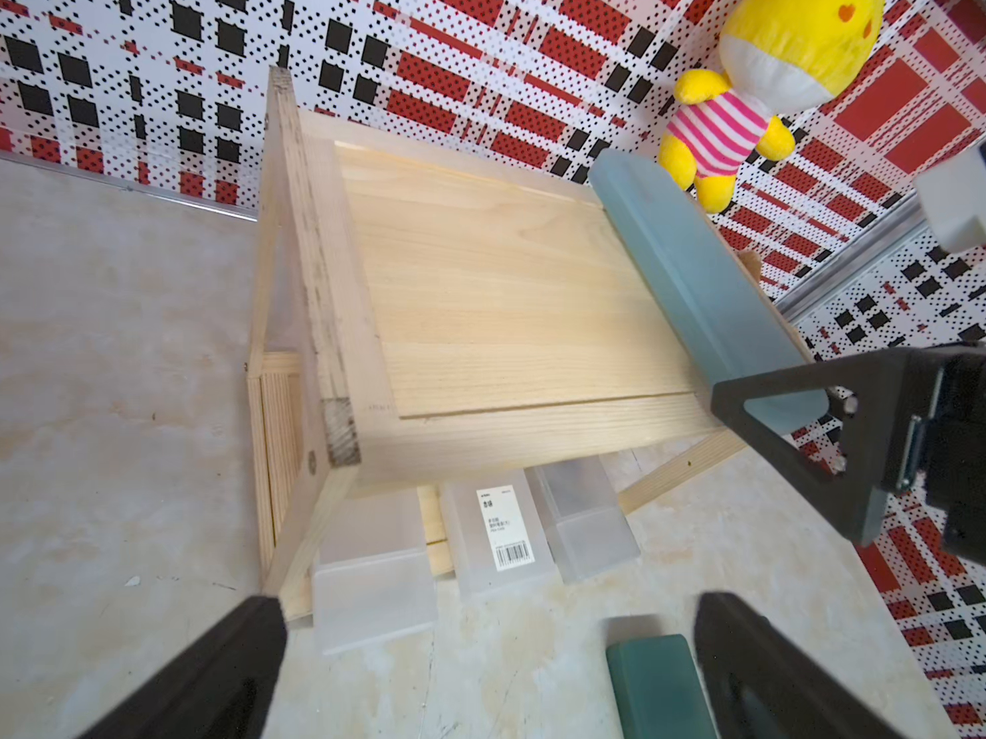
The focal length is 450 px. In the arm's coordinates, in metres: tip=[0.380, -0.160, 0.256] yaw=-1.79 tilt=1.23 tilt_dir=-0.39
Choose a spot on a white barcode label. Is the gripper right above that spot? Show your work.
White barcode label: pixel (501, 510)
Spot straight below the gripper: (304, 722)
Offset right in the image ≈ 0.105 m
Offset up in the image ≈ 0.122 m
Image right, in the arm's axes = (cos(yaw), sin(yaw)) = (cos(-1.79), sin(-1.79)) = (-0.217, -0.976)
Image up, in the arm's axes = (-sin(yaw), cos(yaw)) = (0.976, -0.217)
Move = offset right × image right + offset up × image up = 0.105 × (-0.217, -0.976) + 0.122 × (0.976, -0.217) = (0.096, -0.129) m
Target = tip + move = (0.380, -0.160) + (0.096, -0.129) = (0.476, -0.289) m
Distance to move = √(0.096² + (-0.129)²) = 0.161 m
Lined up (within 0.02 m)? 0.161 ≥ 0.02, so no
